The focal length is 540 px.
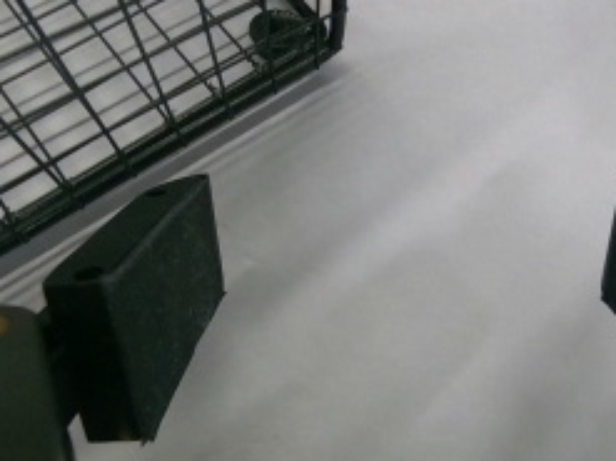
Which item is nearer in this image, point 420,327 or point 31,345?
point 31,345

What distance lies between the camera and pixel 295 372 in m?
0.116

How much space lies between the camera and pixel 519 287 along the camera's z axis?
12.2 cm

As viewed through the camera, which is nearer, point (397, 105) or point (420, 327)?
point (420, 327)

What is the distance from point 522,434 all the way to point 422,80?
0.091 m

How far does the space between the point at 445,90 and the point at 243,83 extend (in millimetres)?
53

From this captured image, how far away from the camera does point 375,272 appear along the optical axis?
0.123m

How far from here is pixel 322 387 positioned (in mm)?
114

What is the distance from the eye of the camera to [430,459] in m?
0.109

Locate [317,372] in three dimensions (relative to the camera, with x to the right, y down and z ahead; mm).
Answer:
(2, 30, 115)

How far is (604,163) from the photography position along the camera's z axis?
13.4cm

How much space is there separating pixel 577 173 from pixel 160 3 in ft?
0.385

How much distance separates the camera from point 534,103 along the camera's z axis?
141mm

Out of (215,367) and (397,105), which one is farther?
(397,105)

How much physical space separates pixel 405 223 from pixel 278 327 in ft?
0.126

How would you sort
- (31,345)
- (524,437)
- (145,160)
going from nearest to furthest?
(31,345)
(524,437)
(145,160)

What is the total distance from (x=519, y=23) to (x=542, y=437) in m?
0.113

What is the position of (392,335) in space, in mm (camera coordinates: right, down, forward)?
(19, 23, 118)

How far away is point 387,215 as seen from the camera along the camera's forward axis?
129 mm

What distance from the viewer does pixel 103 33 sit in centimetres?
14.1

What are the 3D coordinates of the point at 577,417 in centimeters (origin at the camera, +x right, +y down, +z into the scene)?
(5.8, 4.1, 11.1)

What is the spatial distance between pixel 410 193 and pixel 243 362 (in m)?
0.055

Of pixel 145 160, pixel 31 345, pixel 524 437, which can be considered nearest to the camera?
pixel 31 345
